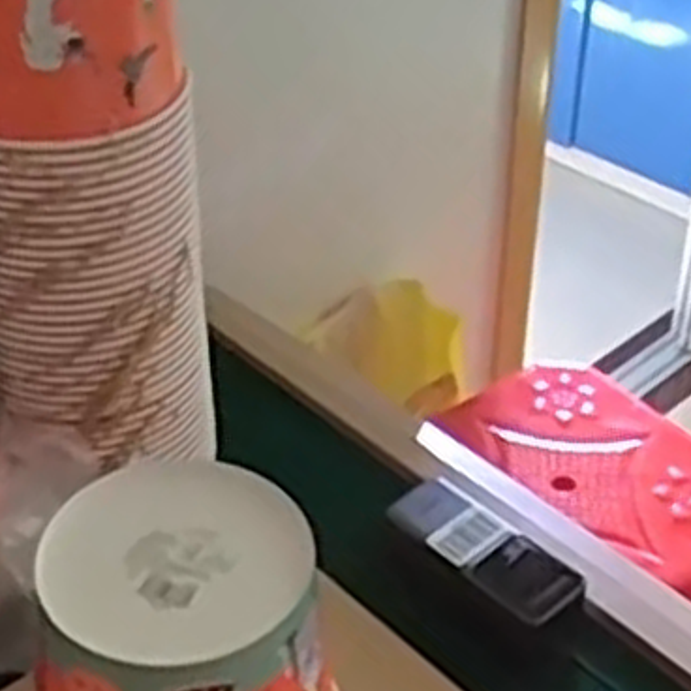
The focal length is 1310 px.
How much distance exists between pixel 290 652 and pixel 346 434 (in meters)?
0.38

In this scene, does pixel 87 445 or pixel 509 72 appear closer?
pixel 87 445

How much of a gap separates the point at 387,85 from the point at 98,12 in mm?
862

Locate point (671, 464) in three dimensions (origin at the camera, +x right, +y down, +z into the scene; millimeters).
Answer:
(293, 107, 1198)

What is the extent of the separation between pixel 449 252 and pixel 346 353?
9.60 inches

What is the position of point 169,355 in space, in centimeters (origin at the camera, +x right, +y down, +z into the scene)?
(-11.4, 0.7, 84.7)

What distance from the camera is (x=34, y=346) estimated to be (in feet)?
2.64

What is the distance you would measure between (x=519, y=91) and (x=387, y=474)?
726 mm

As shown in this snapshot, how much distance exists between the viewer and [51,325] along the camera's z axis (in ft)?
2.60

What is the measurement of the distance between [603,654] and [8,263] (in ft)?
1.41

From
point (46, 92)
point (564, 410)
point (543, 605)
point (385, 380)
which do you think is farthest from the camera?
point (385, 380)

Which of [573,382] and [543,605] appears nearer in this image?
[543,605]

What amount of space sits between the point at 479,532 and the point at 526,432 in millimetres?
411

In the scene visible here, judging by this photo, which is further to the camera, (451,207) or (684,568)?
(451,207)

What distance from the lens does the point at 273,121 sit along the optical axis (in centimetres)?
154.4

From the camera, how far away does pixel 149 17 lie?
72.0 cm

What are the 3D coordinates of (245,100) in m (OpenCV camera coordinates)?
(-0.118, -0.289, 1.533)

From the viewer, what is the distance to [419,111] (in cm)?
154.0

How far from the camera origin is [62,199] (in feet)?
2.42

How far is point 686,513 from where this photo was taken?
45.96 inches

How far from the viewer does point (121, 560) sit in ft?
2.07

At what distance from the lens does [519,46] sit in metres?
1.50

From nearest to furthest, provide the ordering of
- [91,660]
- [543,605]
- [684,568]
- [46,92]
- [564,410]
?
[91,660], [46,92], [543,605], [684,568], [564,410]
